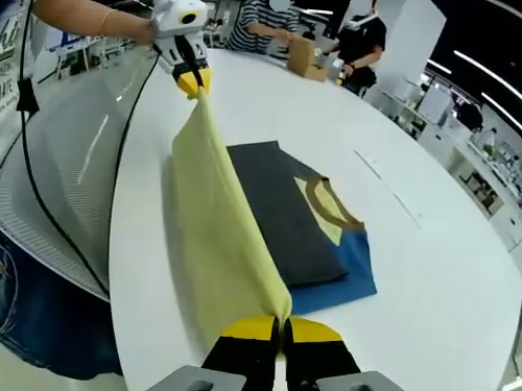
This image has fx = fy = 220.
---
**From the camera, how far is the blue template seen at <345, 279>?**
Roughly 26.2 cm from the viewpoint.

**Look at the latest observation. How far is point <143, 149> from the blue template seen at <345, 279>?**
About 42.1 cm apart.

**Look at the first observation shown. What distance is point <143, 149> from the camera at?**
That's 39.0 cm.

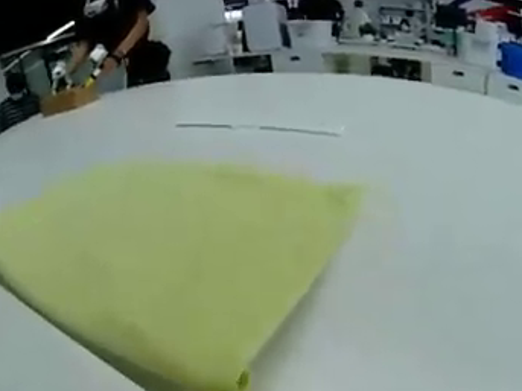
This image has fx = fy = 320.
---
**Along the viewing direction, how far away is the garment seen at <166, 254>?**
Estimated at 19.9 cm.

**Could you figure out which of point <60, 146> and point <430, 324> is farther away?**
Point <60, 146> is further.

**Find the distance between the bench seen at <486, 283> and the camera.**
15.9 cm from the camera.

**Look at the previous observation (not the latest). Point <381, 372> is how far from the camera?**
Its depth is about 16.4 cm.

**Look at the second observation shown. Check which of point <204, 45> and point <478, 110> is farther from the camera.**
Point <204, 45>, it's more distant.

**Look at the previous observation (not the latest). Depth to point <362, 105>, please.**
Estimated at 102.6 cm.

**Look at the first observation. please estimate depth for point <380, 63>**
Roughly 213.3 cm.

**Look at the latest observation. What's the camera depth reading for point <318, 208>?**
The camera is 24.3 cm from point <318, 208>.

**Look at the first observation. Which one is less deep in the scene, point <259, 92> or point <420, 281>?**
Point <420, 281> is the nearer one.

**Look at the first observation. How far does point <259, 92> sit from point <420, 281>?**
Roughly 74.7 cm in a straight line.

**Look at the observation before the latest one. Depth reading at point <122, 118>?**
45.8 cm from the camera.

